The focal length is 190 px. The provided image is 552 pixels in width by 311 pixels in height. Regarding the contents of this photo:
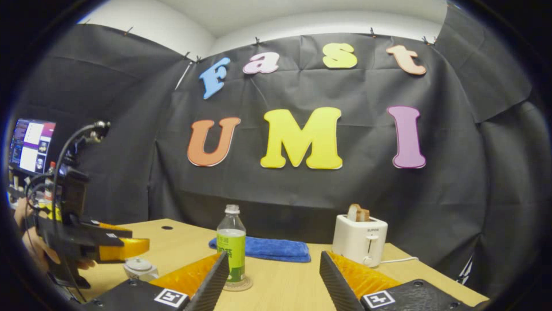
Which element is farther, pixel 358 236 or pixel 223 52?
pixel 223 52

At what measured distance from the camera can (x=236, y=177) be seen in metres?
0.798

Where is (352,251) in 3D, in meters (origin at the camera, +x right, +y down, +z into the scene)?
(0.200, 0.275, 0.383)

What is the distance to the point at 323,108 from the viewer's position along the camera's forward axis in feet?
2.511

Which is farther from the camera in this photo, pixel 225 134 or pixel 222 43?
pixel 222 43

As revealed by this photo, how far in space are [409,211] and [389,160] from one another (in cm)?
23.5

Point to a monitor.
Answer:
(31, 145)

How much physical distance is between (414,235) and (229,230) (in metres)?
0.664

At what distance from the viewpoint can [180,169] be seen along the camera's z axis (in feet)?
3.071

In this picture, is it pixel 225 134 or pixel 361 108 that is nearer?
pixel 361 108

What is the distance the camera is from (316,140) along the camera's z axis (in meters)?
0.728

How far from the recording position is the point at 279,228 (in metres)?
0.674

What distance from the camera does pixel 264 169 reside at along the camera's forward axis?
0.768 meters

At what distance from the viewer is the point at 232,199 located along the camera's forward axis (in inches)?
30.26

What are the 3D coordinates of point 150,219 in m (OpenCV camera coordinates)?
(-0.823, 0.445, 0.914)

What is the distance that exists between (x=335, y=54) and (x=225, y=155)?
87.5 cm

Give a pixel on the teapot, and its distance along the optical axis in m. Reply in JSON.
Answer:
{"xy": [140, 268], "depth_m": 0.196}

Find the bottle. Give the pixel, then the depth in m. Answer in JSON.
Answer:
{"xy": [232, 244], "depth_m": 0.296}

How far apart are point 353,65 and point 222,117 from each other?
2.557ft

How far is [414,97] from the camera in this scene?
2.005ft
